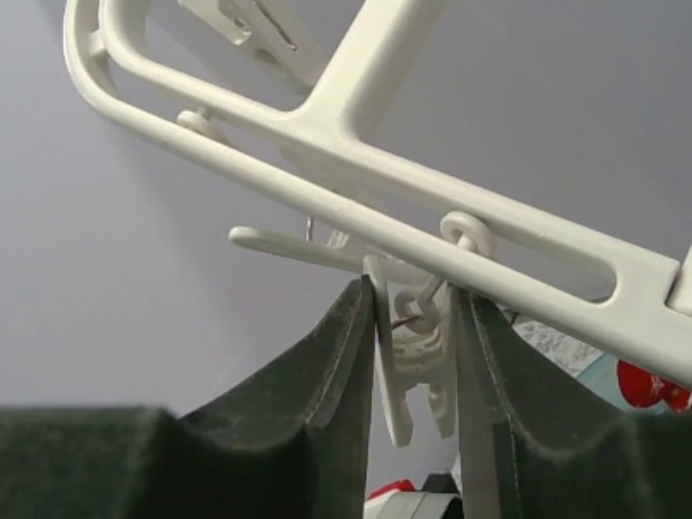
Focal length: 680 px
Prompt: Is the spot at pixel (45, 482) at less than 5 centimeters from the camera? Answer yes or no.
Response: yes

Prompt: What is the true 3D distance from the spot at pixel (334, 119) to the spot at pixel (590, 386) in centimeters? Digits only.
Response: 61.8

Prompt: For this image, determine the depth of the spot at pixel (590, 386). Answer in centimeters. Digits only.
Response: 68.2

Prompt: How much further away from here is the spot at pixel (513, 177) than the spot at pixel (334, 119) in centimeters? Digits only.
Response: 66.4

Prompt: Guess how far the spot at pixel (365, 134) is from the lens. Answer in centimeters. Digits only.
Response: 14.6

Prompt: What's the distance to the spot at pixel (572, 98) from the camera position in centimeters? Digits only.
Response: 66.5

